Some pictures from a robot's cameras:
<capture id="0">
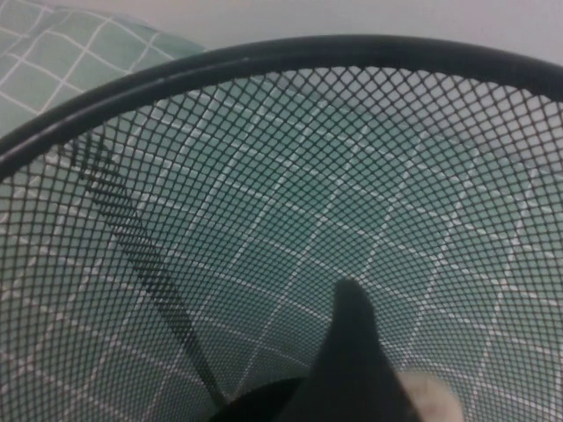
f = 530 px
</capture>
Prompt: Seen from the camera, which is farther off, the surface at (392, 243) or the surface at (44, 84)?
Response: the surface at (44, 84)

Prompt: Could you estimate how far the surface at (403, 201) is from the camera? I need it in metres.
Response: 0.484 meters

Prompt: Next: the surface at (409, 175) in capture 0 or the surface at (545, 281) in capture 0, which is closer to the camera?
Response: the surface at (545, 281) in capture 0

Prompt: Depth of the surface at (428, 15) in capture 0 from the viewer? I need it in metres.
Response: 0.451 meters

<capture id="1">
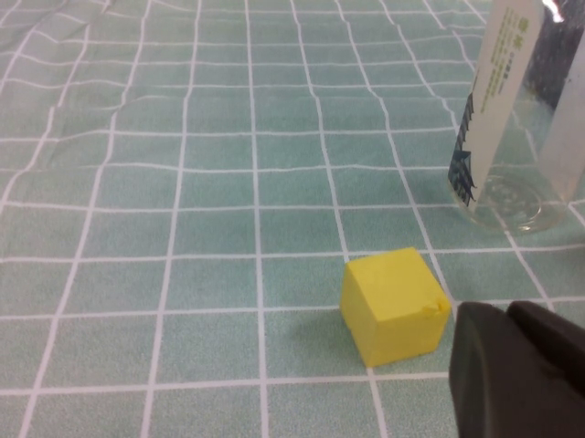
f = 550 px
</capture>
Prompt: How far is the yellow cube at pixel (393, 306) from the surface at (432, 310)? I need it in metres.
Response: 0.016 meters

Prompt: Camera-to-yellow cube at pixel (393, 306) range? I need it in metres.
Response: 0.227 meters

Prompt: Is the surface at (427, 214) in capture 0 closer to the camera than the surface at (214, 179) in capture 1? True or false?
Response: false

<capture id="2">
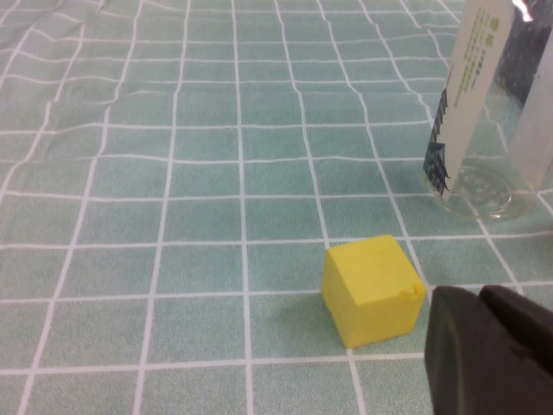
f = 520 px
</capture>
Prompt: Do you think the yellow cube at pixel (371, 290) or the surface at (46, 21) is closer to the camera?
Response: the yellow cube at pixel (371, 290)

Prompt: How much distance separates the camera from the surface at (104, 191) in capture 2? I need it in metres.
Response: 0.326 meters

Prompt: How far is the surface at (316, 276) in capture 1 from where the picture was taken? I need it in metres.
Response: 0.288 meters

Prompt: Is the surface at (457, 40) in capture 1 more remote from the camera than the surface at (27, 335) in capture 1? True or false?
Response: true

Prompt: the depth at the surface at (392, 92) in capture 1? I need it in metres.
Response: 0.438 meters

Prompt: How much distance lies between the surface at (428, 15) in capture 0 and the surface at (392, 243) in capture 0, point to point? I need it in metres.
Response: 0.194 meters

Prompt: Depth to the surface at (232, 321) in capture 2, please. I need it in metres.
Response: 0.257 meters

